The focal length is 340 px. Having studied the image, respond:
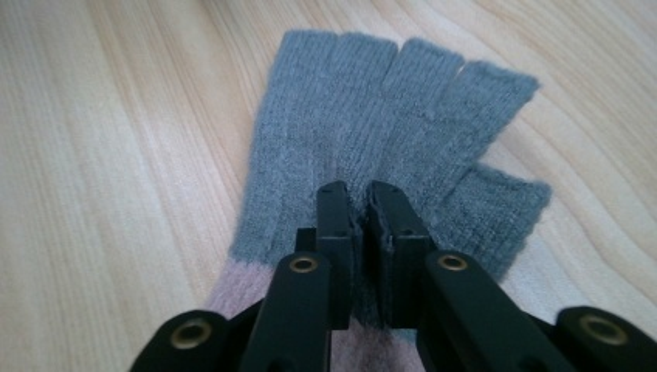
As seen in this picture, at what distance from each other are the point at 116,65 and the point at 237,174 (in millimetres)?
82

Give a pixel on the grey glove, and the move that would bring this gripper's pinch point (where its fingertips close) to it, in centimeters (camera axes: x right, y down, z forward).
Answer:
(372, 117), offset (0.7, -3.3, 0.6)

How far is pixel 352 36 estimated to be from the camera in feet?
0.48

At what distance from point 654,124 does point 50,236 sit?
10.04 inches

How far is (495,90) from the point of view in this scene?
0.13m

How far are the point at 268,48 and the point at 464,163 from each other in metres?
0.10

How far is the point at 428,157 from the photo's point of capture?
108 millimetres

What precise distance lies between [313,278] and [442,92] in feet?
0.29

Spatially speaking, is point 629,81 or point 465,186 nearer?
point 465,186

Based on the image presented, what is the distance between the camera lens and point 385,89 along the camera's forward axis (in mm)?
125

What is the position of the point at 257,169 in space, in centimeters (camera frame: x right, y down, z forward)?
(-2.5, -0.6, 12.0)

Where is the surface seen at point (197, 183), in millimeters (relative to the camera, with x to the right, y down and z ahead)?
(-54, -1, 139)

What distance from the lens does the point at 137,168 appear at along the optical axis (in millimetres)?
142

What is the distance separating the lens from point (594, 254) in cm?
12.7

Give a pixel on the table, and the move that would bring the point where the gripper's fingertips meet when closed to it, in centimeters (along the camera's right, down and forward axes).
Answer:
[116, 155], offset (-9.9, -2.2, 3.1)

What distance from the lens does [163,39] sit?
15.9 cm

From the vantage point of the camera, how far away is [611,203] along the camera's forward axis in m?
0.13

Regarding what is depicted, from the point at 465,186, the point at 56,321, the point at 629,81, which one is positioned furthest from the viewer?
the point at 629,81

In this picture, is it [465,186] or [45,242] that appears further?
[45,242]
